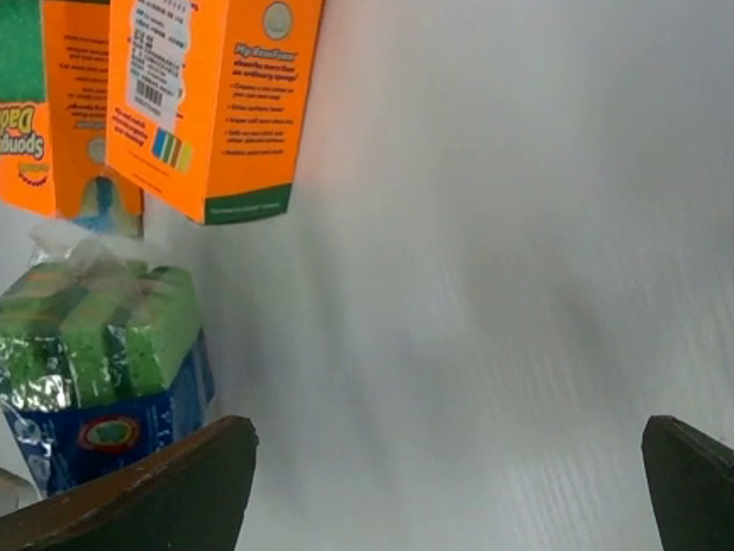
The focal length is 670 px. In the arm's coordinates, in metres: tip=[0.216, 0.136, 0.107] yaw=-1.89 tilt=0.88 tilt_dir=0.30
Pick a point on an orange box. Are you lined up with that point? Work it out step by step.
Orange box: pixel (212, 39)
Spot straight below the gripper: (609, 354)
Error right in the image ≈ -0.134 m
Error up in the image ≈ 0.106 m
Image right, in the arm's axes = (cos(yaw), sin(yaw)) = (cos(-1.89), sin(-1.89)) = (-0.314, -0.949)
Image up, in the arm's axes = (-sin(yaw), cos(yaw)) = (0.949, -0.314)
Move = error right * image right + error up * image up = -0.134 * (-0.314, -0.949) + 0.106 * (0.949, -0.314) = (0.143, 0.094) m
Goal = tip + move = (0.216, 0.136) + (0.143, 0.094) = (0.359, 0.230) m
Length of the move = sqrt(0.143^2 + 0.094^2) = 0.171 m
Lined up (within 0.02 m)? 0.171 >= 0.02, so no
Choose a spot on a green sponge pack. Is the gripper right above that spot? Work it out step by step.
Green sponge pack: pixel (92, 348)
Spot straight below the gripper: (609, 354)
Error right in the image ≈ -0.170 m
Error up in the image ≈ -0.006 m
Image right, in the arm's axes = (cos(yaw), sin(yaw)) = (cos(-1.89), sin(-1.89)) = (-0.314, -0.949)
Image up, in the arm's axes = (-sin(yaw), cos(yaw)) = (0.949, -0.314)
Move = error right * image right + error up * image up = -0.170 * (-0.314, -0.949) + (-0.006) * (0.949, -0.314) = (0.048, 0.163) m
Goal = tip + move = (0.216, 0.136) + (0.048, 0.163) = (0.264, 0.299) m
Length of the move = sqrt(0.048^2 + 0.163^2) = 0.170 m
Lined up (within 0.02 m)? 0.170 >= 0.02, so no
